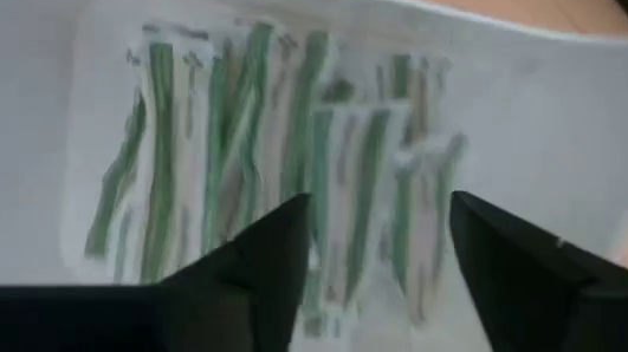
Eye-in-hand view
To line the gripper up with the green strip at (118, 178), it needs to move 9.1 centimetres left.
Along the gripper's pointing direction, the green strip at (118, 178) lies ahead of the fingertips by 2.7 centimetres.
